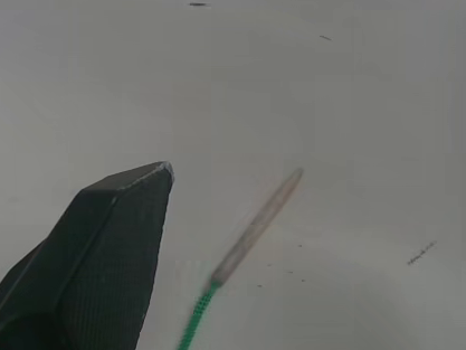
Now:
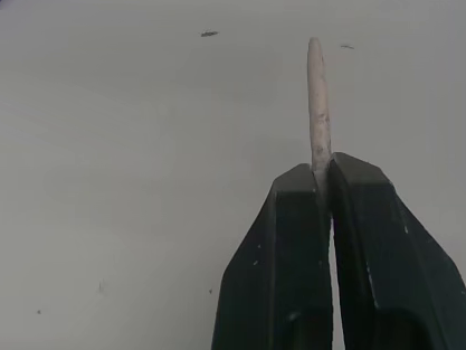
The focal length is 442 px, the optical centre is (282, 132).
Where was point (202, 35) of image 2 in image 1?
[191, 4]
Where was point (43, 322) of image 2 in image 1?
[2, 213]
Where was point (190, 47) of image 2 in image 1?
[179, 14]
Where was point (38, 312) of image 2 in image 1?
[0, 204]
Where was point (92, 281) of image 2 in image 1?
[52, 187]
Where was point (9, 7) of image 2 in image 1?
out of view
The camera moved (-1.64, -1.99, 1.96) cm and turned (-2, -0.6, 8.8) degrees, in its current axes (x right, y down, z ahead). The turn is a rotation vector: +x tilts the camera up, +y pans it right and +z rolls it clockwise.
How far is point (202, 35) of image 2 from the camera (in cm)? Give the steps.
Same point in image 1: (191, 4)
Lens distortion: small
With the camera's turn undone = (191, 4) rotated by (2, 0.6, -8.8) degrees = (175, 3)
Disparity in y = 3 - 35 = -32 px
Pixels from centre = 3 - 132 = -129 px
Depth = (focal length * move down - pixels from centre * move ahead) / disparity = (442 * (-1.99) - (-129) * 1.96) / (-32) = (-879.58 - (-252.84)) / (-32) = -626.74 / (-32) = 19.6 cm
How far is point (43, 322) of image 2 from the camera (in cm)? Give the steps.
Same point in image 1: (2, 213)
Lens distortion: small
With the camera's turn undone = (2, 213) rotated by (2, 0.6, -8.8) degrees = (25, 238)
Disparity in y = 238 - 322 = -84 px
Pixels from centre = 238 - 132 = 106 px
Depth = (focal length * move down - pixels from centre * move ahead) / disparity = (442 * (-1.99) - 106 * 1.96) / (-84) = (-879.58 - 207.76) / (-84) = -1087.34 / (-84) = 12.9 cm
